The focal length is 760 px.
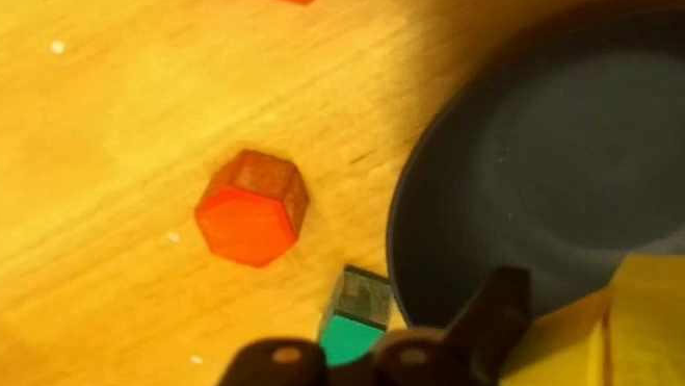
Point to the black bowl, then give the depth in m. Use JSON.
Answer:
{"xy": [626, 137], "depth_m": 0.270}

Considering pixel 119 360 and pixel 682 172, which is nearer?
pixel 682 172

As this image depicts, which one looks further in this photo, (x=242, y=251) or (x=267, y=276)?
(x=267, y=276)

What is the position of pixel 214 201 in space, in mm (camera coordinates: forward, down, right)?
(284, 3, -44)

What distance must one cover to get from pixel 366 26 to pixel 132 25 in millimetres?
81

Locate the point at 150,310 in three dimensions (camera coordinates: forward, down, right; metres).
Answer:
(0.361, 0.053, -0.085)

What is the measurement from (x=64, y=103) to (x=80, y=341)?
0.125m

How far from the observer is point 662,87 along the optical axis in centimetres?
26.1

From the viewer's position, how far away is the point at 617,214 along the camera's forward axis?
0.937 ft

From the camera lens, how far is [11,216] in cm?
33.9

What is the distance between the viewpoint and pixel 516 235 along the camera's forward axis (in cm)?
29.3

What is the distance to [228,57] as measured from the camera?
28.9 centimetres

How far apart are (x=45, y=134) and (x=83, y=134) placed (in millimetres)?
14

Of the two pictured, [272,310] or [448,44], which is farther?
[272,310]

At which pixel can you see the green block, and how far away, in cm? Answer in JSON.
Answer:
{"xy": [349, 334], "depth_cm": 30.6}

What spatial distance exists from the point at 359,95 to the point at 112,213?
0.384ft

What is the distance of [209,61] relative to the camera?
0.290 meters

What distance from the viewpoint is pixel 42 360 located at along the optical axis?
38.5 cm

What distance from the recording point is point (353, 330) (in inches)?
12.02
